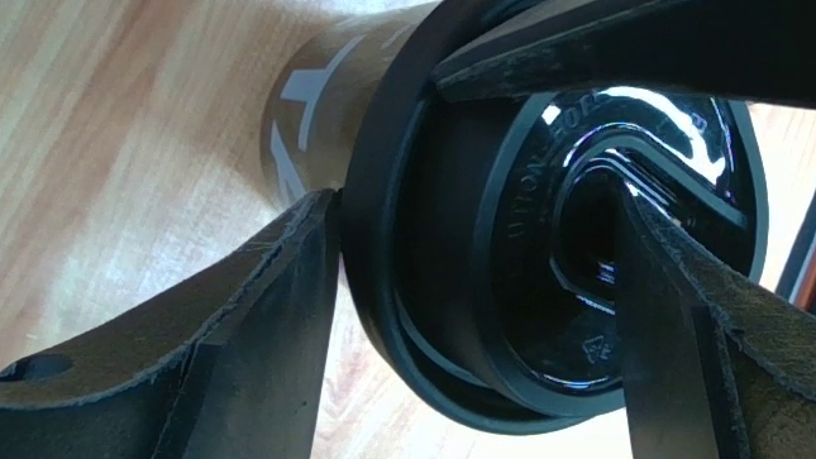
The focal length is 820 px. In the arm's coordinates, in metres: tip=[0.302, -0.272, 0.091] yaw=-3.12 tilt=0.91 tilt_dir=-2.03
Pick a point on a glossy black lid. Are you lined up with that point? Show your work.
Glossy black lid: at (511, 224)
Where the gripper would land if lowered straight down: (473, 222)
Offset right in the picture ≈ -0.006 m, ignoring height (the point only appears right of the landing spot because of the viewpoint)
Offset up in the picture ≈ 0.005 m
Picture right, in the arm's axes = (cos(yaw), sin(yaw)) = (cos(-3.12), sin(-3.12)) = (-1.000, -0.022)
Picture up, in the arm's axes = (-sin(yaw), cos(yaw)) = (0.022, -1.000)
Move = offset right * picture right + offset up * picture up = -0.006 * (-1.000, -0.022) + 0.005 * (0.022, -1.000) = (0.006, -0.005) m
New position = tip + move = (0.302, -0.272) + (0.006, -0.005) = (0.308, -0.277) m
Length of the move = sqrt(0.006^2 + (-0.005)^2) = 0.008 m
Lined up (within 0.02 m)? 0.008 < 0.02, so yes
